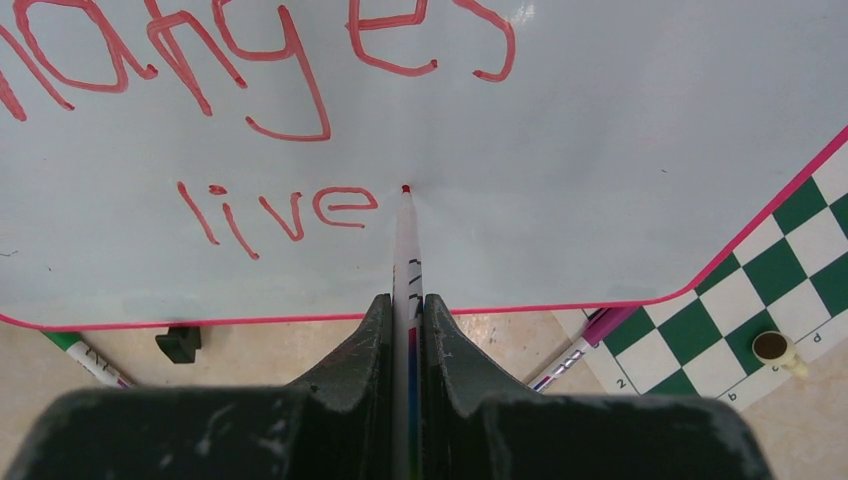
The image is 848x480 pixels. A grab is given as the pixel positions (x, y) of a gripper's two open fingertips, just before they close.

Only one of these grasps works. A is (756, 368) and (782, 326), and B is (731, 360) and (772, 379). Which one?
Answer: A

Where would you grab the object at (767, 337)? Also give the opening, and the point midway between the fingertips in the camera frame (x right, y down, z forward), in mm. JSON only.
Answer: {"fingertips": [[748, 366], [782, 324]], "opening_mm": 38, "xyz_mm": [247, 74, 309]}

